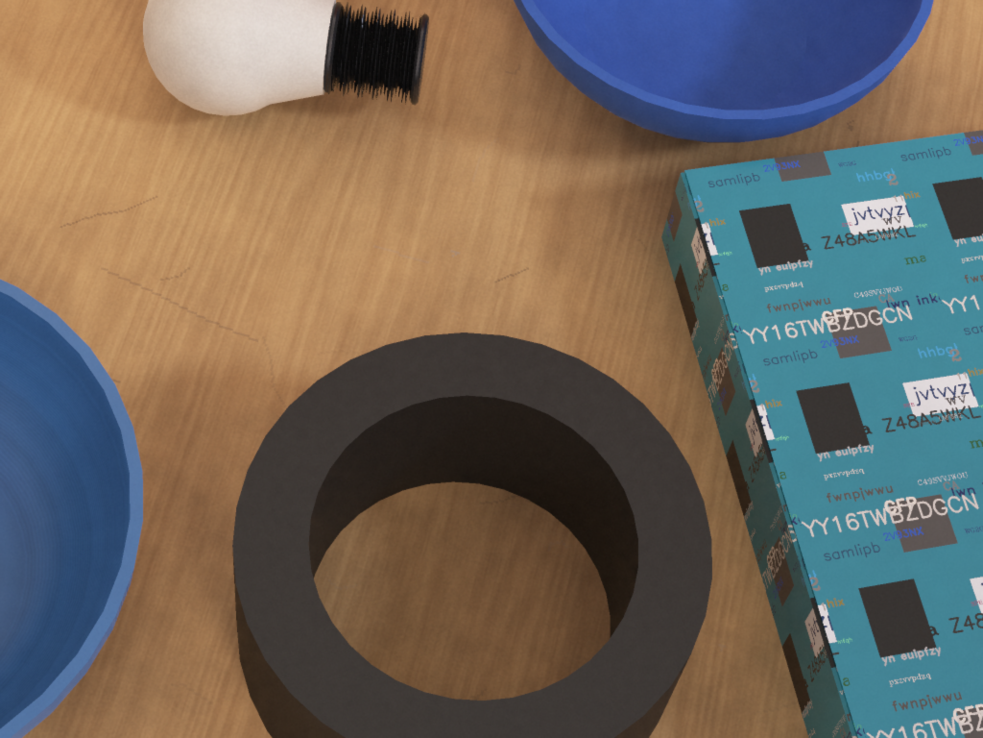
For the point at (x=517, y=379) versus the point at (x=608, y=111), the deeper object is the point at (x=608, y=111).
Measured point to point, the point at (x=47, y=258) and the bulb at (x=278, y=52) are 0.083 m apart.
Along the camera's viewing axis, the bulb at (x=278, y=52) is 0.561 m out.
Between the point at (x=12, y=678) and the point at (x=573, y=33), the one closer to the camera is the point at (x=12, y=678).
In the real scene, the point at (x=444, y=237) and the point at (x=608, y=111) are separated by 0.065 m, point to point.
